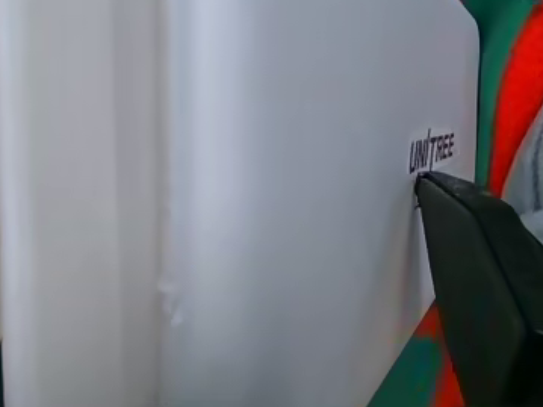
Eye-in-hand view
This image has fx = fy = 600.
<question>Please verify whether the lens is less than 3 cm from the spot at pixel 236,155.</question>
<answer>No</answer>
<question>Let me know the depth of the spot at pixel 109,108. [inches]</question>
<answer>2.6 in</answer>
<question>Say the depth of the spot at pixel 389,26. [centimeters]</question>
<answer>11.4 cm</answer>
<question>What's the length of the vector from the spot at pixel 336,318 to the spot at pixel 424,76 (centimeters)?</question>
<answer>7.0 cm</answer>
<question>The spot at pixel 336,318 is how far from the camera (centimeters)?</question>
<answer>9.8 cm</answer>
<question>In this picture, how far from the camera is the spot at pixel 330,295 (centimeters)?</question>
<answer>9.5 cm</answer>
